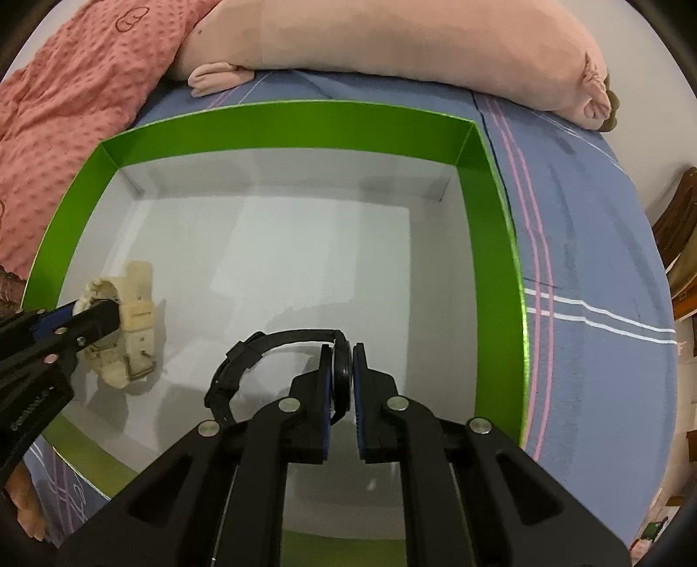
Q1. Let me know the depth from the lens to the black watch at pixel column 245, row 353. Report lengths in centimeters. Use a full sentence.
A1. Seen from the camera, the black watch at pixel column 245, row 353 lies at a depth of 12.6cm.

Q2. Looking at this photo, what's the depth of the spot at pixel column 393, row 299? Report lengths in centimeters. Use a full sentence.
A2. Measured from the camera, the spot at pixel column 393, row 299 is 15.3cm away.

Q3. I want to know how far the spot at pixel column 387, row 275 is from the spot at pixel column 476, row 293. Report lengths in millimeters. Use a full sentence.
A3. Between the spot at pixel column 387, row 275 and the spot at pixel column 476, row 293, the distance is 58mm.

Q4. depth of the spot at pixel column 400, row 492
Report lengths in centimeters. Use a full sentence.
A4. Measured from the camera, the spot at pixel column 400, row 492 is 11.1cm away.

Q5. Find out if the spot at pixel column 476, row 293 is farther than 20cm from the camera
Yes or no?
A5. No.

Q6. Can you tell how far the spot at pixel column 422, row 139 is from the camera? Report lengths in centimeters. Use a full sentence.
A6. The spot at pixel column 422, row 139 has a depth from the camera of 13.2cm.

